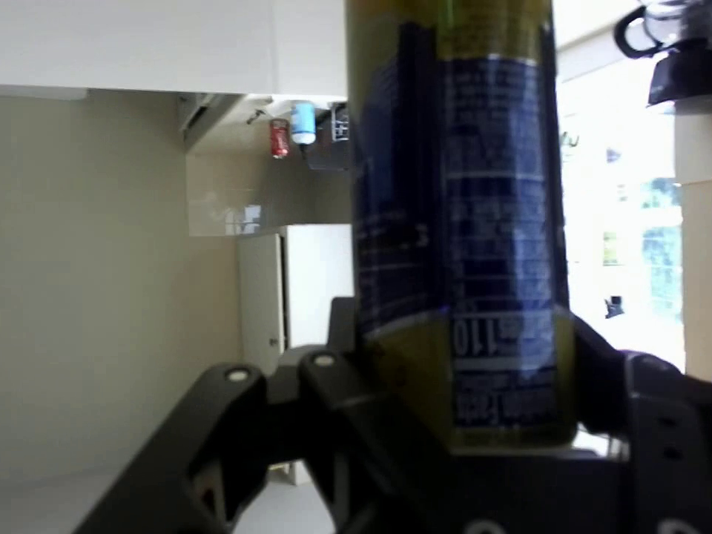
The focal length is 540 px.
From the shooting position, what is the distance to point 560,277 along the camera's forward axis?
0.13 m

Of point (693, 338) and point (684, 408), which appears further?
point (693, 338)

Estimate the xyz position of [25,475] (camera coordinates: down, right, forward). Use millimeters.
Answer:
(850, -1344, 2189)

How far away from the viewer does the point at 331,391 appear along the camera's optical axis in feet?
0.36

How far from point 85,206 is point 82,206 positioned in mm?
11

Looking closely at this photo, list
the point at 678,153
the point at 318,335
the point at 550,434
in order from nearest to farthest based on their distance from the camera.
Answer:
1. the point at 550,434
2. the point at 678,153
3. the point at 318,335

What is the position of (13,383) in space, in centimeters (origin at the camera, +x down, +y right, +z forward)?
(47.1, -138.8, 218.2)

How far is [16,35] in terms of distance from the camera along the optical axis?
36.3 centimetres

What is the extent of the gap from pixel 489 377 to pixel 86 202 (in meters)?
2.52

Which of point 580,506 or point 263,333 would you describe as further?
point 263,333

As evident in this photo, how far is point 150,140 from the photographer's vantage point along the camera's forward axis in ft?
7.99

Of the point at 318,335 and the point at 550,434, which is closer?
the point at 550,434

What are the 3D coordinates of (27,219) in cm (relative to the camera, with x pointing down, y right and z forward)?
(-19.8, -135.6, 222.8)

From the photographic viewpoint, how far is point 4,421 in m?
2.16

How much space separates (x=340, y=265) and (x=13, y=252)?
1360 millimetres

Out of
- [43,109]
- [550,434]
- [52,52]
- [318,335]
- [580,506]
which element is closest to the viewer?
[580,506]

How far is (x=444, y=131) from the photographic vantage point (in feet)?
0.41

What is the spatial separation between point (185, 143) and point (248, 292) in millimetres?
769

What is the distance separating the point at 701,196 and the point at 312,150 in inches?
44.33

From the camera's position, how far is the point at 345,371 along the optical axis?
0.12 meters

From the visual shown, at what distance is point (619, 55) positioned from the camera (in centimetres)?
117.6

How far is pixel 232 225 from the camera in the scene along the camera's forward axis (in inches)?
101.21

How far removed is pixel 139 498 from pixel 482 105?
103 millimetres
